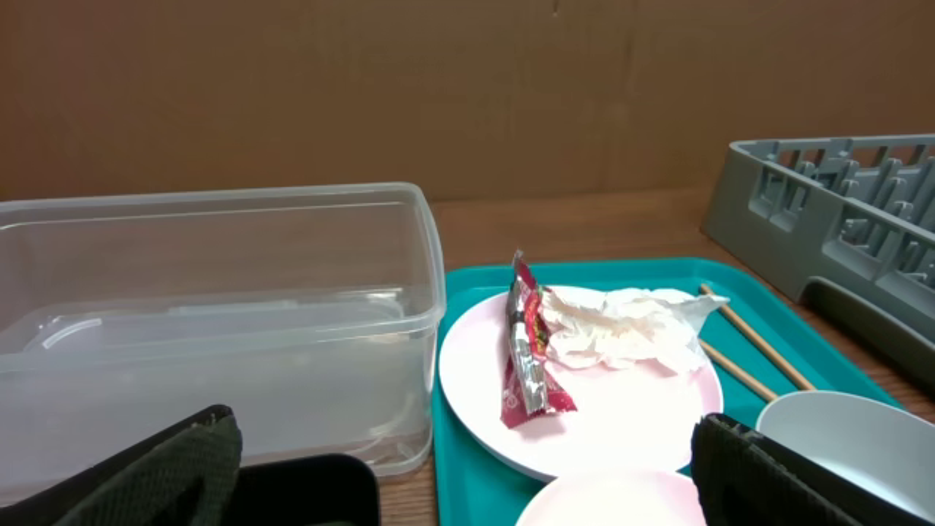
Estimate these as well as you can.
Q1. Does moving the plate at pixel 645,403 to the image centre require decreasing its x-coordinate?
A1. Yes.

Q2. If this photo were placed immediately to the left of another photo, would the napkin at pixel 618,328 be closer to the join than to this photo's outer edge?
A2. Yes.

